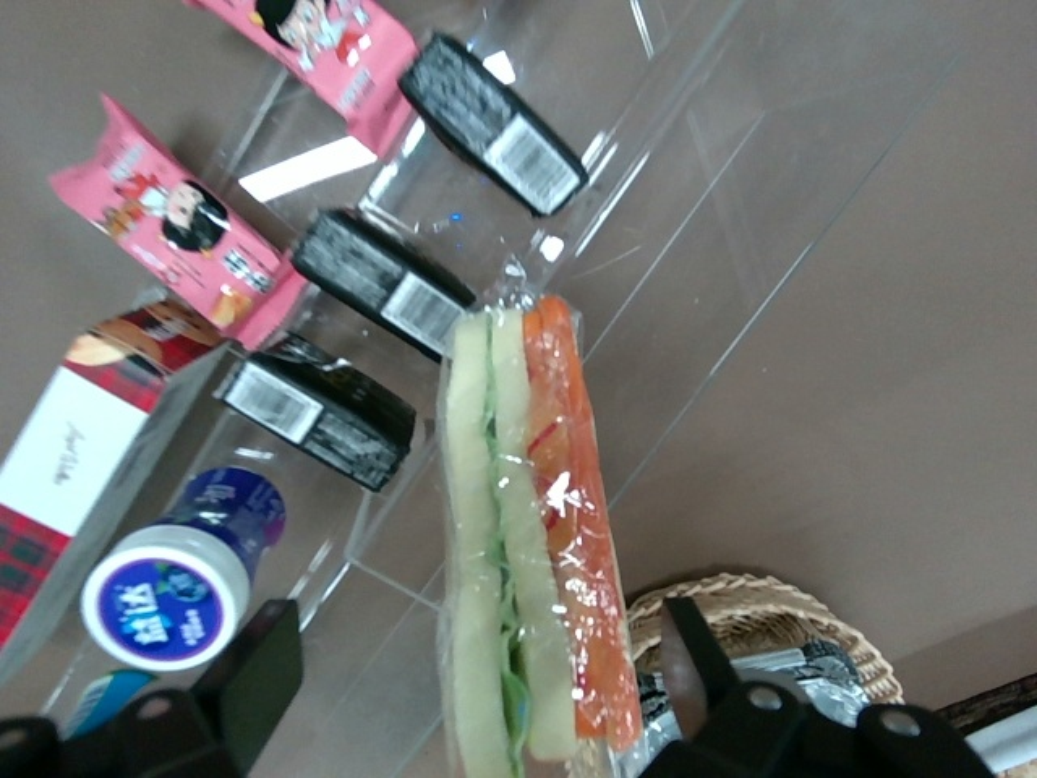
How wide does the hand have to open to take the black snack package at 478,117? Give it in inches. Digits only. 1.1
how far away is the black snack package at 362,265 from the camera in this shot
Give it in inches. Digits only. 9.1
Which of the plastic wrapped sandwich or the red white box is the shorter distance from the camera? plastic wrapped sandwich
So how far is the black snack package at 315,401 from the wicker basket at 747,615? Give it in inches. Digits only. 13.0
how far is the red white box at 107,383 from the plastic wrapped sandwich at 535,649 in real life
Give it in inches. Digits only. 8.7
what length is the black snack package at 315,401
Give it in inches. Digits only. 2.8
